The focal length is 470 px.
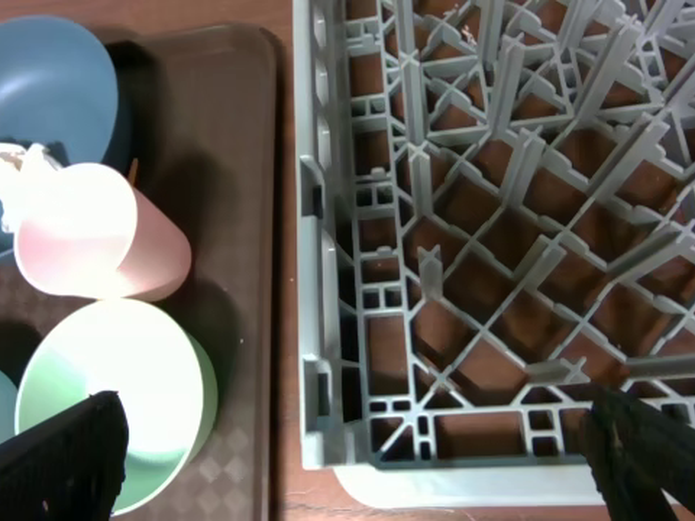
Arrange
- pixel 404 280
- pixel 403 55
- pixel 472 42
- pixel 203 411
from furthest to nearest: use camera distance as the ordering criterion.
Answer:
pixel 472 42 → pixel 404 280 → pixel 203 411 → pixel 403 55

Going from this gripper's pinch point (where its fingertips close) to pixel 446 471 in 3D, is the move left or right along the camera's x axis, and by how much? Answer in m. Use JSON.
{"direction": "right", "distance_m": 0.051}

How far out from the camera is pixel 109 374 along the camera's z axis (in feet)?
1.00

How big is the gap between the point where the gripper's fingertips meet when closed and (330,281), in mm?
139

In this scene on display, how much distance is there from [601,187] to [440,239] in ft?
0.31

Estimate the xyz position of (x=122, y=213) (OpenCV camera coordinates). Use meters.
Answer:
(-0.137, -0.029, 0.285)

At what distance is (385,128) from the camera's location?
32.4cm

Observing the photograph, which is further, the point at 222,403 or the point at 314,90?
the point at 222,403

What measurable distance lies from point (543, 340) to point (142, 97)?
1.155ft

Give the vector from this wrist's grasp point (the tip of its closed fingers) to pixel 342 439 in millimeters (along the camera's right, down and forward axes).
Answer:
(-2, 49, 124)

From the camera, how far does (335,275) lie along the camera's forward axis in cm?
23.8

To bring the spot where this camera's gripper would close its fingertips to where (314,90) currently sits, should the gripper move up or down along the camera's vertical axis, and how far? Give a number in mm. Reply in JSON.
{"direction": "up", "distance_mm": 123}

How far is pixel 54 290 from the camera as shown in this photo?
9.93 inches

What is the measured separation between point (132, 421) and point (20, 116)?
27.7 cm

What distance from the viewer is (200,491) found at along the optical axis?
0.955 ft

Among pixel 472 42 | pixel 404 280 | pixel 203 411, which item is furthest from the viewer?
pixel 472 42

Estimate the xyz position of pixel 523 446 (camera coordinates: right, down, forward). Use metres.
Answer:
(0.097, 0.103, 0.258)

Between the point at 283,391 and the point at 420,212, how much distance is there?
0.14m

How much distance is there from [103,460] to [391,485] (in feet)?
0.62

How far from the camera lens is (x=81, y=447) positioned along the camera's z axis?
81 millimetres

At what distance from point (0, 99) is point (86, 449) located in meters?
0.43

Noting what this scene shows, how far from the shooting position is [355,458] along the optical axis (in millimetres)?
236

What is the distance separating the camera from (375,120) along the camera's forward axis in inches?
12.62

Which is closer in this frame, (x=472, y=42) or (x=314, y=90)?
(x=314, y=90)

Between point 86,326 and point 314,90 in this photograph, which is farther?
point 86,326

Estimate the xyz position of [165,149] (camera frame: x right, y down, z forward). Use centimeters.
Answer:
(-14.1, -8.6, 36.3)

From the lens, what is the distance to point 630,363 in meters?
0.25
